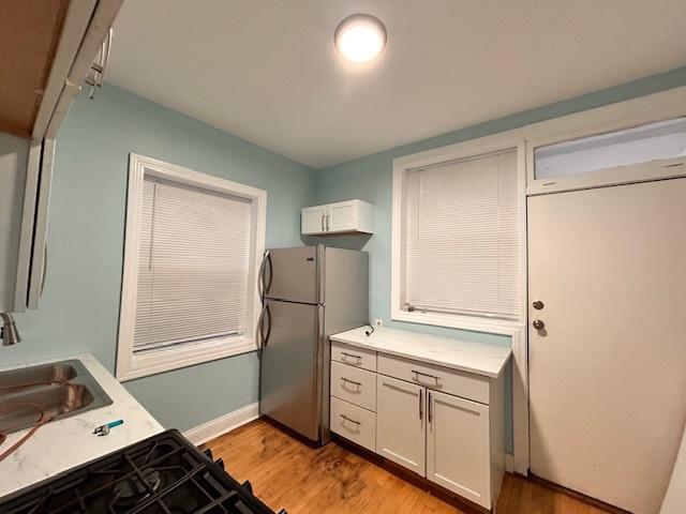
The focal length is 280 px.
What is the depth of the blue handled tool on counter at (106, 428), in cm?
91.7
